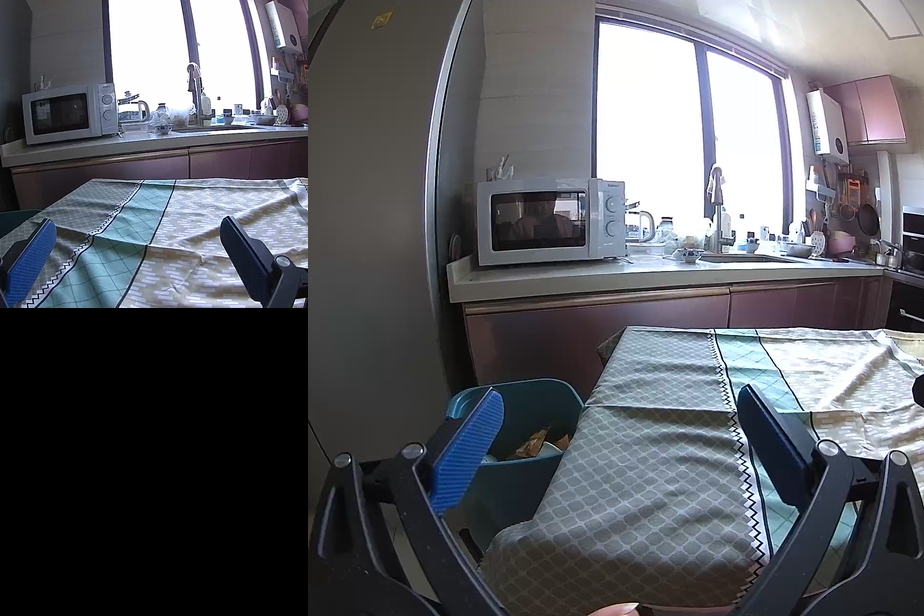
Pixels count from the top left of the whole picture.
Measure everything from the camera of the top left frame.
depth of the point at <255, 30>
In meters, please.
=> Approximately 1.547 meters.
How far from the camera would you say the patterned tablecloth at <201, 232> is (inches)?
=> Looks like 11.1 inches.
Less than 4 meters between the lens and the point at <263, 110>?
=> yep
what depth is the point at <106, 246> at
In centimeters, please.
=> Roughly 26.2 centimeters from the viewpoint.
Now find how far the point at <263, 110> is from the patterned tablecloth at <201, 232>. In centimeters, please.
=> roughly 171.6 centimeters
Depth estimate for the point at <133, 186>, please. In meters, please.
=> Around 0.498 meters.
